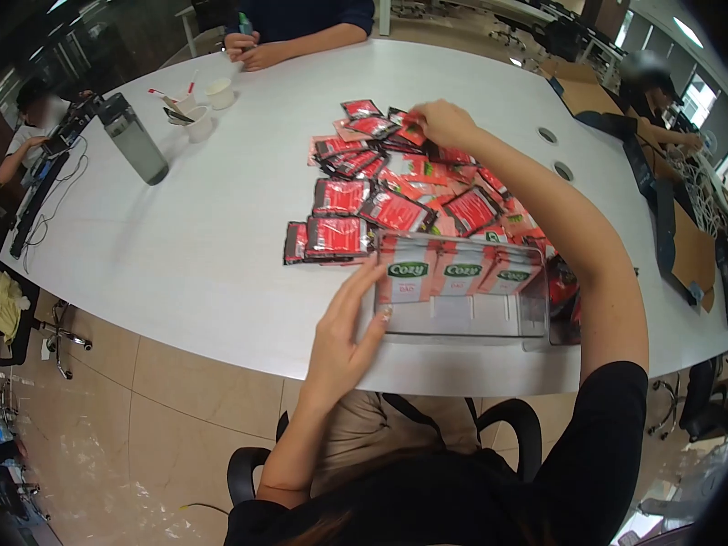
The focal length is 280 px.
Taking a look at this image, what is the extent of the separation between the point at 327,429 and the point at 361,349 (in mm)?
244

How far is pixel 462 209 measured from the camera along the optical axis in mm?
383

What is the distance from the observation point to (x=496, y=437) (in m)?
0.898

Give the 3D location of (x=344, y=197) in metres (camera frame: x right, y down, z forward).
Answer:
(-0.027, -0.107, 0.386)

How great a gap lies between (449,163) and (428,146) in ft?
0.154

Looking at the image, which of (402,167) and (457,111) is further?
(402,167)

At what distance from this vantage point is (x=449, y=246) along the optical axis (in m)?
0.293

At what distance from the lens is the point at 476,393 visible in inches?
11.92

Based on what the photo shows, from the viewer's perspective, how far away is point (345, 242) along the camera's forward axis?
0.358 meters

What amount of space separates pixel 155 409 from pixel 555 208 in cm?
145.9

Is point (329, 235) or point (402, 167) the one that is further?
point (402, 167)

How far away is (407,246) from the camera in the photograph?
298 millimetres

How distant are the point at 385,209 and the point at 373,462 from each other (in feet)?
1.300

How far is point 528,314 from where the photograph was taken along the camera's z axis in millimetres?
339

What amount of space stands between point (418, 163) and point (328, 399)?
37.2 centimetres

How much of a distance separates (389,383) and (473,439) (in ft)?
1.039

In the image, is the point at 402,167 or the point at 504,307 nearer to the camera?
the point at 504,307

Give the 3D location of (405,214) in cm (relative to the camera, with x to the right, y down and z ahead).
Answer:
(5.6, -7.9, 37.0)

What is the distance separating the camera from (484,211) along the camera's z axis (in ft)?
1.255

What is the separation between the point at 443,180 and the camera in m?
0.412

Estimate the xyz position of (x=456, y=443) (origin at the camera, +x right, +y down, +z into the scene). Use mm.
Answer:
(173, 309, 419)
